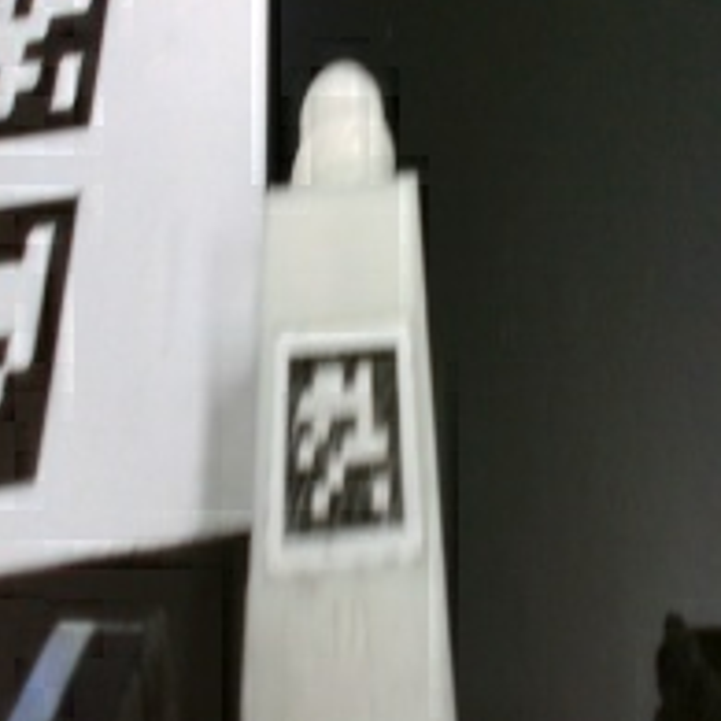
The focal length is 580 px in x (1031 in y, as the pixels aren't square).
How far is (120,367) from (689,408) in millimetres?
132

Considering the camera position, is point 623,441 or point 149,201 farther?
point 149,201

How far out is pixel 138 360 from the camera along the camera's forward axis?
0.464ft

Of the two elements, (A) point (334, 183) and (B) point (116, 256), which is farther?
(B) point (116, 256)

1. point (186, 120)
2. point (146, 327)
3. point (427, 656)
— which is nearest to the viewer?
point (427, 656)

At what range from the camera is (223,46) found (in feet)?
0.579

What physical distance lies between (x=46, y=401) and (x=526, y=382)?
0.368 feet

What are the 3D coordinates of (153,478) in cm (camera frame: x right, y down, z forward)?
(-4.6, 1.5, 13.1)

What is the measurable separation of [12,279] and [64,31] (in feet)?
0.178

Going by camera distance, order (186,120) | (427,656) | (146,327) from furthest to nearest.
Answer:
(186,120)
(146,327)
(427,656)

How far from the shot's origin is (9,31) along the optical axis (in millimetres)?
182

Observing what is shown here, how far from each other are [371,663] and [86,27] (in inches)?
6.00

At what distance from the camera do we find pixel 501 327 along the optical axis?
0.141 meters

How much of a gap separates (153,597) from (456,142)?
0.329ft

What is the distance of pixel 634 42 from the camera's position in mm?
171

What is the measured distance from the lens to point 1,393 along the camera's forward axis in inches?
5.51

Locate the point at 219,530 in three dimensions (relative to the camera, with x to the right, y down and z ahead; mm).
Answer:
(-30, 21, 126)

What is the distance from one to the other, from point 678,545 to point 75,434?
13.3 centimetres

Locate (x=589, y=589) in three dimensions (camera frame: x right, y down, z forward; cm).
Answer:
(4.7, 2.6, 11.9)

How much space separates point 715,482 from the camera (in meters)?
0.126

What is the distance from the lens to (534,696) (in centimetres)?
11.3

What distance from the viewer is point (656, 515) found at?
0.124 meters

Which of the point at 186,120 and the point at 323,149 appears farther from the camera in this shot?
the point at 186,120
